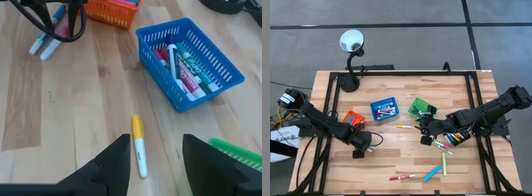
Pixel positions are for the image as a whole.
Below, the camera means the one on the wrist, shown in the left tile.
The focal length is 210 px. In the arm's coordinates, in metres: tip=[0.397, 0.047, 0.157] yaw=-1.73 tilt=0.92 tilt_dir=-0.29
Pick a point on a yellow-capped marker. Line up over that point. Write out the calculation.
Yellow-capped marker: at (139, 144)
Going straight down, the gripper lands at: (122, 192)
Offset right in the image ≈ 0.019 m
Offset up in the image ≈ 0.061 m
Image right, in the arm's axes = (cos(yaw), sin(yaw)) = (cos(-1.73), sin(-1.73)) = (-0.159, -0.987)
Image up, in the arm's axes = (-sin(yaw), cos(yaw)) = (0.987, -0.159)
Move = offset right × image right + offset up × image up = 0.019 × (-0.159, -0.987) + 0.061 × (0.987, -0.159) = (0.057, -0.028) m
New position = tip + move = (0.397, 0.047) + (0.057, -0.028) = (0.454, 0.019) m
Length of the move = √(0.057² + (-0.028)²) = 0.064 m
Lined up already (within 0.02 m)? 0.064 ≥ 0.02, so no
